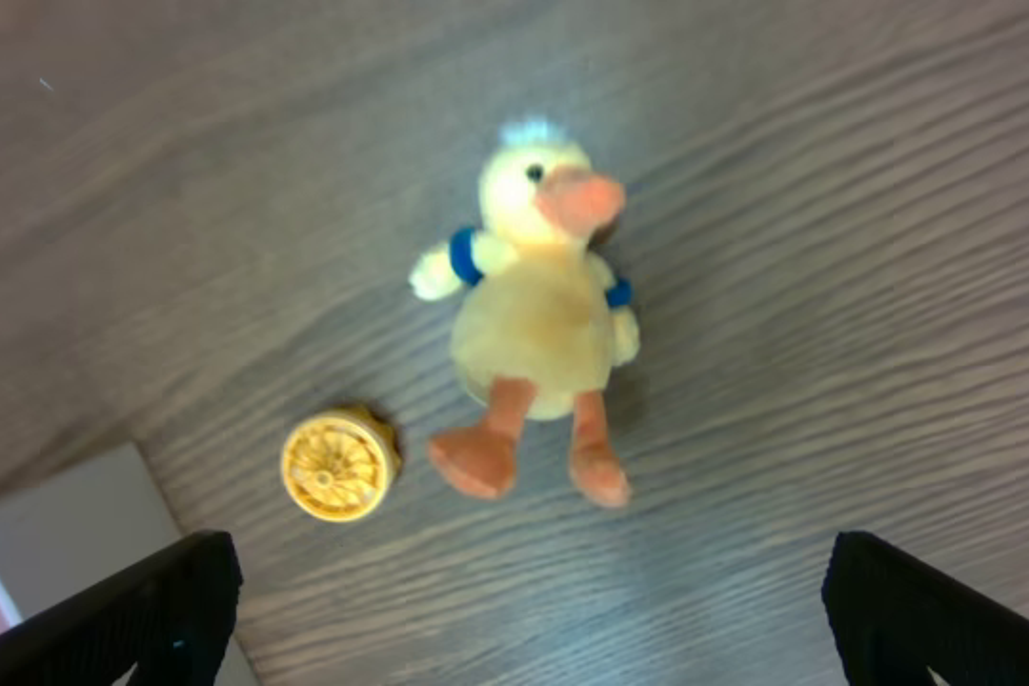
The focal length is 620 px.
If you packed items into a bag while scanning the picture left to right, would the yellow plush duck go in after the yellow ribbed round toy?
Yes
If the yellow ribbed round toy swapped spots with whatever lies at the centre of the frame, would the yellow ribbed round toy head left or right?
Right
Were the photo printed and hung upside down on a wall, which of the yellow ribbed round toy or the yellow plush duck would be seen nearer the ceiling?
The yellow ribbed round toy
